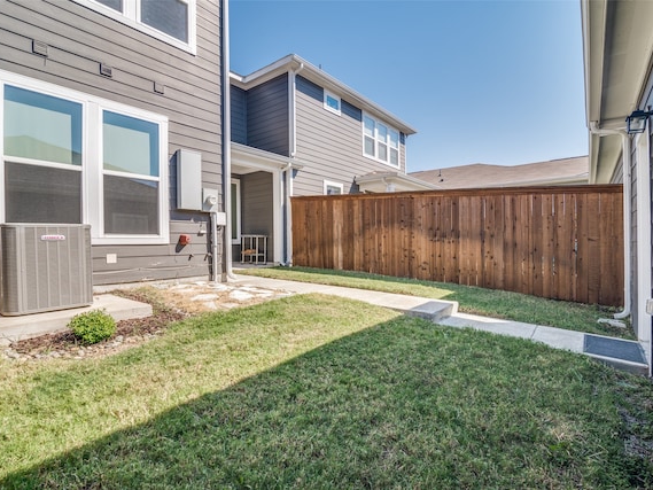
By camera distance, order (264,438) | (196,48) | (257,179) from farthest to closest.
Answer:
1. (257,179)
2. (196,48)
3. (264,438)

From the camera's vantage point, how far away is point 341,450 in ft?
5.36

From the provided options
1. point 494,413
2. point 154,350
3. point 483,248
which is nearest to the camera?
point 494,413

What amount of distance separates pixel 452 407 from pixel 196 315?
257 cm

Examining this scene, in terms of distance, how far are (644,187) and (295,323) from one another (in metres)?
3.50

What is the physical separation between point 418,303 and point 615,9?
10.4 ft

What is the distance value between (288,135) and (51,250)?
673 centimetres

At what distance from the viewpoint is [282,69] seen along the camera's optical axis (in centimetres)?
871

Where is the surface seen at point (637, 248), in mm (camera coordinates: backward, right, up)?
(-3760, 3252, -35)

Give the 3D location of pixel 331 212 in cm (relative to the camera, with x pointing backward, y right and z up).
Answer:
(-800, 10, 74)

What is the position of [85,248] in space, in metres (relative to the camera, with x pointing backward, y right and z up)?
(-3.14, -2.25, -0.03)

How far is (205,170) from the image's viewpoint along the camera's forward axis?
5.39 m

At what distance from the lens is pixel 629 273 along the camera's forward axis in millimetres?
4468

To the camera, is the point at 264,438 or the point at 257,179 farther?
the point at 257,179

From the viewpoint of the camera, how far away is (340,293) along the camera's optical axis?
16.7 ft

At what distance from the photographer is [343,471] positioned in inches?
58.9

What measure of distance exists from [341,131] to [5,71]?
324 inches

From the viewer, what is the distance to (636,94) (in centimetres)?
364

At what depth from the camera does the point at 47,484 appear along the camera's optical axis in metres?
1.31

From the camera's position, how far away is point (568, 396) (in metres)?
2.25

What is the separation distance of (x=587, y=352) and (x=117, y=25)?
21.0ft

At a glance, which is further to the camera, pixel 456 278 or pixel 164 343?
pixel 456 278

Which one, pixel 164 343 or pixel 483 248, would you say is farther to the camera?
pixel 483 248
